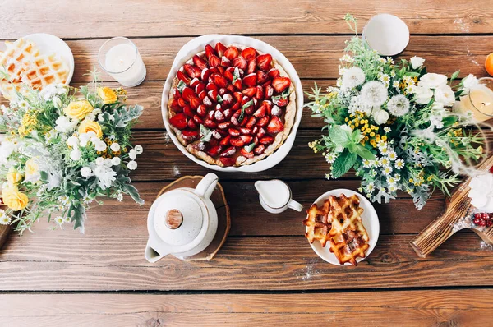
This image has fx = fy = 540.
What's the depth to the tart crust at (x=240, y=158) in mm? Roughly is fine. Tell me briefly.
Roughly 1098 millimetres.
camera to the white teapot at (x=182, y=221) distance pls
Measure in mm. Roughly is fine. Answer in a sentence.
It's 986 millimetres away.
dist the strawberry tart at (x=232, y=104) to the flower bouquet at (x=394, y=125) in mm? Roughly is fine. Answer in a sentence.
It comes to 325 millimetres.
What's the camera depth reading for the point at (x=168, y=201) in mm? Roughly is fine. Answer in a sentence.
It's about 1013 millimetres away.
